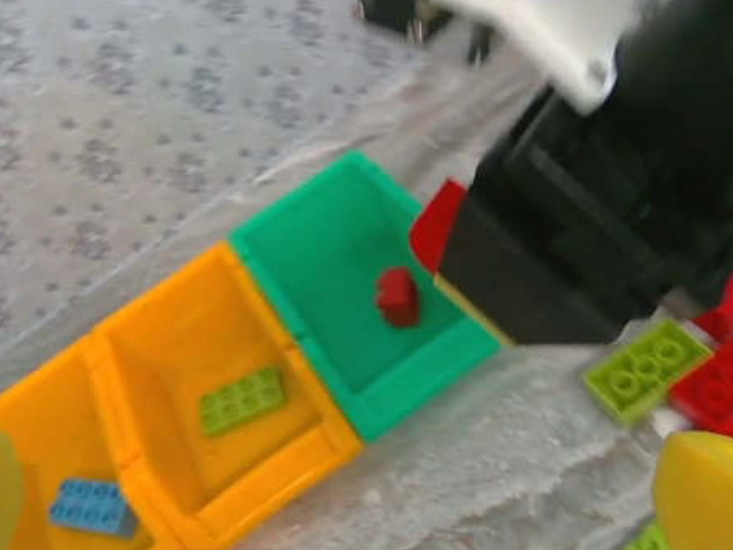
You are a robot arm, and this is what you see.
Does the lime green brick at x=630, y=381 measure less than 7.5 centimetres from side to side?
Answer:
Yes.
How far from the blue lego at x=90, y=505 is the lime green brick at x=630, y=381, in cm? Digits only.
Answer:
36.2
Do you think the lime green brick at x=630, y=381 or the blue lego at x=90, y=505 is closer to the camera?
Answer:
lime green brick
